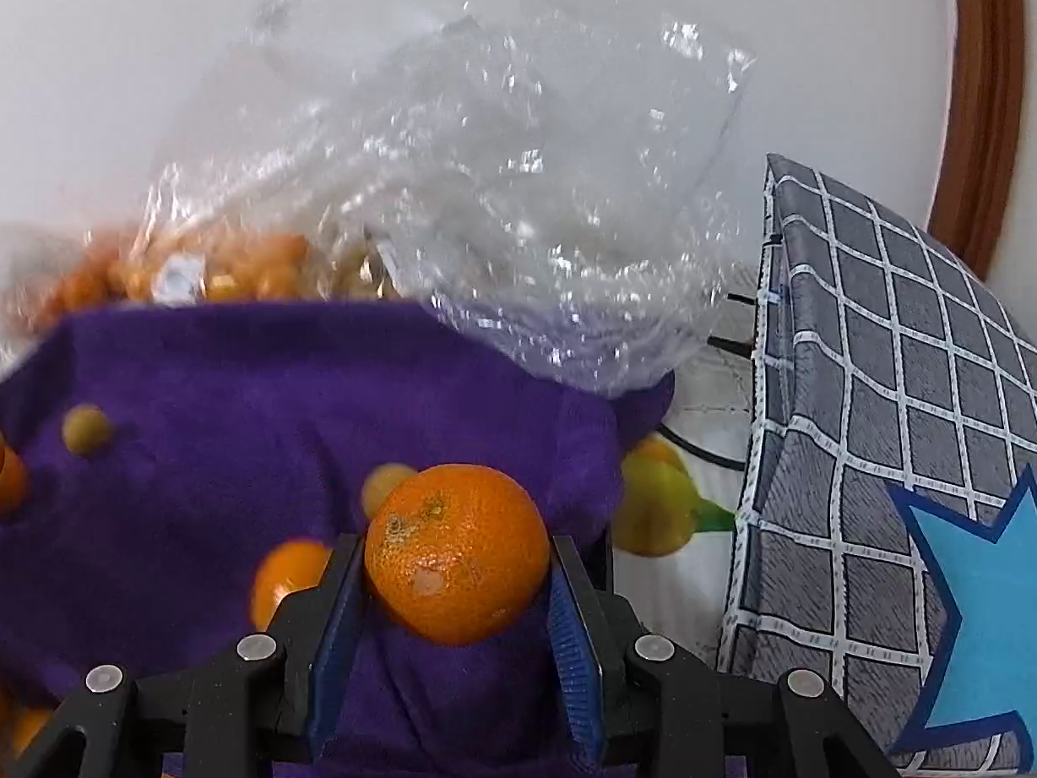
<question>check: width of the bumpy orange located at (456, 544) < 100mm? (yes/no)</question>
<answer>Yes</answer>
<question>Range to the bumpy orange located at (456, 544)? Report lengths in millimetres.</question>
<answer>101mm</answer>
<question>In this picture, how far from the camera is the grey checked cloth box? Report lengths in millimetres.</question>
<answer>183mm</answer>
